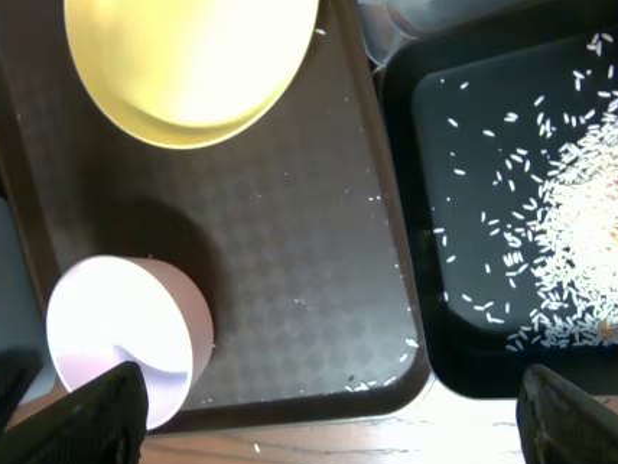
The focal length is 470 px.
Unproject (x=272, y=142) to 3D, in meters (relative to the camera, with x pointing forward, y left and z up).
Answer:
(0.304, 0.023, 0.058)

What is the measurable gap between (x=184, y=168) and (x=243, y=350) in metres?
0.134

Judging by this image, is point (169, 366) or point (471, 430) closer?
point (471, 430)

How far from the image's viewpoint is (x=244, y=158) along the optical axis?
31.2 cm

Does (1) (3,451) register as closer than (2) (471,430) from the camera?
Yes

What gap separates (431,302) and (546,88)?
0.133 m

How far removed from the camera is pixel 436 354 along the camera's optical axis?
0.883 ft

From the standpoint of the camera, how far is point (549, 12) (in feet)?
0.749

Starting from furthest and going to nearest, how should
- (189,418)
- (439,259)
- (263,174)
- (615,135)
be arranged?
1. (189,418)
2. (263,174)
3. (439,259)
4. (615,135)

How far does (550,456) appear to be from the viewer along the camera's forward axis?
0.277 ft

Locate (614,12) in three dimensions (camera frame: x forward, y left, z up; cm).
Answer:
(22.3, -15.0, 10.8)

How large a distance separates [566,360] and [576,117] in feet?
0.434

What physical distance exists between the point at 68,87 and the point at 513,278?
34.0 cm

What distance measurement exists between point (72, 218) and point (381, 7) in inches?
10.92

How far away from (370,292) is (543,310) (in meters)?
0.100

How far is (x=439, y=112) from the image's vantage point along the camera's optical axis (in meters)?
0.264

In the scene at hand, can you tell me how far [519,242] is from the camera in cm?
25.8

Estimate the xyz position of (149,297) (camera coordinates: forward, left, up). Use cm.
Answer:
(34.2, 11.5, -4.7)

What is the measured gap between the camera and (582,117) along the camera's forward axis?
0.238 metres

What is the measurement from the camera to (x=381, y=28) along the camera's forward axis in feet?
0.878

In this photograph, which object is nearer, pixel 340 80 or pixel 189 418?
pixel 340 80

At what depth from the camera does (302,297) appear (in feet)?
1.021

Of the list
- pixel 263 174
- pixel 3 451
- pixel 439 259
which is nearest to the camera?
pixel 3 451
